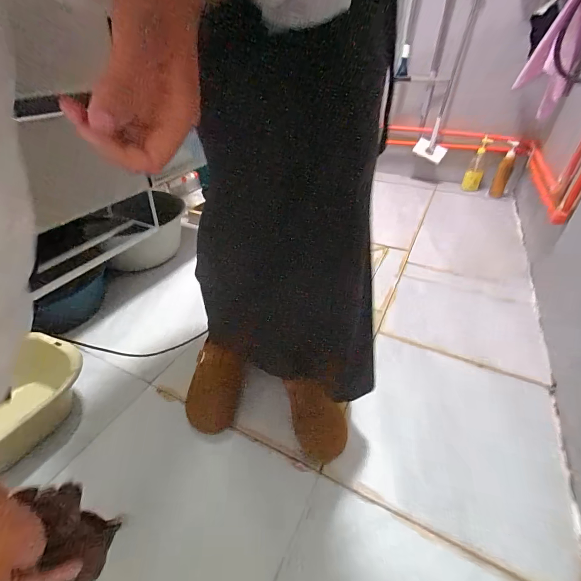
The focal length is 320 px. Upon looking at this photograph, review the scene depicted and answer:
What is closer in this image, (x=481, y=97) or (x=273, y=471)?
(x=273, y=471)

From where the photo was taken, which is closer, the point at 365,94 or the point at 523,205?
the point at 365,94

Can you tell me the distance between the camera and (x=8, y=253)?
0.248 m

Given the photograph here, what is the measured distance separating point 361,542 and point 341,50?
2.197 ft

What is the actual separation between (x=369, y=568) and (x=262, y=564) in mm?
158

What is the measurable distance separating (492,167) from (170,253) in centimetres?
145.1

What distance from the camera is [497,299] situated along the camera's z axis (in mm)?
1166

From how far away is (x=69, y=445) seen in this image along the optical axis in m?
0.582

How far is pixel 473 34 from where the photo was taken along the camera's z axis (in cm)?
130.6

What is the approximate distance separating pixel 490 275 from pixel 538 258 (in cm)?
31.2

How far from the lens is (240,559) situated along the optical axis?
0.484m

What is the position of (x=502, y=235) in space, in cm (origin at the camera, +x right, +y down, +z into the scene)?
(90.1, -23.6, 135.9)

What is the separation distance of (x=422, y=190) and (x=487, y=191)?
0.288 metres

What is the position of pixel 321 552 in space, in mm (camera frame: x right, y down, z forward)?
(47, 398, 485)

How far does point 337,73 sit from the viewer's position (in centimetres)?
37.1

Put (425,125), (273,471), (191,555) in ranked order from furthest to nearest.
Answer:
(425,125) > (273,471) > (191,555)

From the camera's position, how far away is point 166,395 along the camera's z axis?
67.4 centimetres

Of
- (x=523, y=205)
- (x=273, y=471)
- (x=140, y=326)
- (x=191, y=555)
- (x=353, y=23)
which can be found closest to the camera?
(x=353, y=23)

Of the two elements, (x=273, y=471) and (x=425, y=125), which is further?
(x=425, y=125)

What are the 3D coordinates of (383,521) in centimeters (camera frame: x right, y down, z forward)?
(14.6, 36.2, 50.0)

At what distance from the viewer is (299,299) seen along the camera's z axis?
467mm

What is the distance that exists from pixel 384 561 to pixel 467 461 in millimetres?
466

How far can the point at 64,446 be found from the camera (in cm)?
57.9
